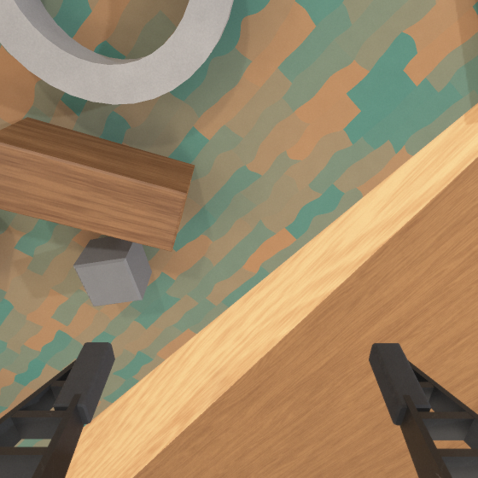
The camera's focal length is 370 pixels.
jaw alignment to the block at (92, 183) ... Left by 6.9 centimetres / up by 2.1 centimetres.
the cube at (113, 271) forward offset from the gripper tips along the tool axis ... 9.3 centimetres.
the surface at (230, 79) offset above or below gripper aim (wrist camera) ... Up by 6.2 centimetres.
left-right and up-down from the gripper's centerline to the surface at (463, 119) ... Right by 11.8 centimetres / up by 4.2 centimetres.
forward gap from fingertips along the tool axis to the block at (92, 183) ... 8.1 centimetres.
